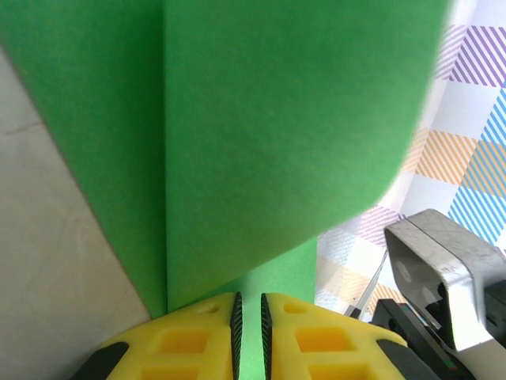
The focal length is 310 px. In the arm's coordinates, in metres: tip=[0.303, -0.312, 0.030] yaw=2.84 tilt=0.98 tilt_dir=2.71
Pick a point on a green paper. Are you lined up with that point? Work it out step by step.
Green paper: pixel (294, 100)
Where the gripper would land if it went straight down: (244, 304)
Gap right in the picture ≈ 0.000 m
Gap up in the picture ≈ 0.064 m
Picture right, in the arm's axes = (cos(yaw), sin(yaw)) = (cos(2.84), sin(2.84)) = (-0.955, 0.297)
Picture up, in the arm's axes = (-sin(yaw), cos(yaw)) = (-0.297, -0.955)
Move = gap right × picture right + gap up × picture up = 0.000 × (-0.955, 0.297) + 0.064 × (-0.297, -0.955) = (-0.019, -0.061) m
Goal = tip + move = (0.303, -0.312) + (-0.019, -0.061) = (0.284, -0.373) m
Length of the move = √((-0.019)² + (-0.061)²) = 0.064 m
Lined up (within 0.02 m)? 0.064 ≥ 0.02, so no
